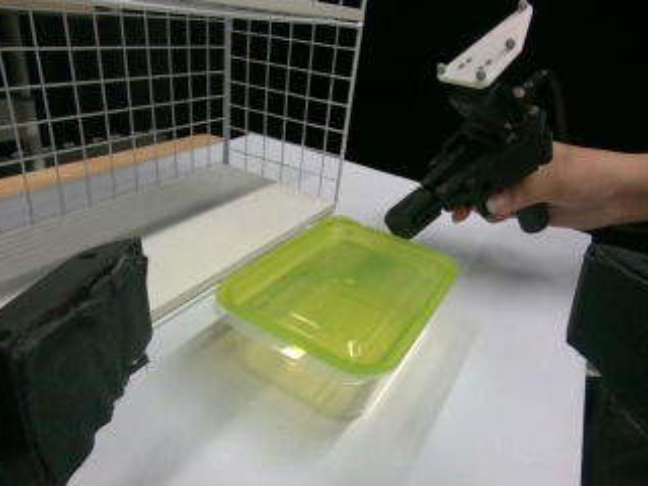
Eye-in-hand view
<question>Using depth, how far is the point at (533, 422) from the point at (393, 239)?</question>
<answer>149 millimeters</answer>
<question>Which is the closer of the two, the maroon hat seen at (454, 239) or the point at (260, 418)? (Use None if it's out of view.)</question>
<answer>None</answer>
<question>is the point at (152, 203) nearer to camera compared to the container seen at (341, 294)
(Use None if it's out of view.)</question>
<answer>no</answer>
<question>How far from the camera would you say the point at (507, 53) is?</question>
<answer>288 millimeters</answer>
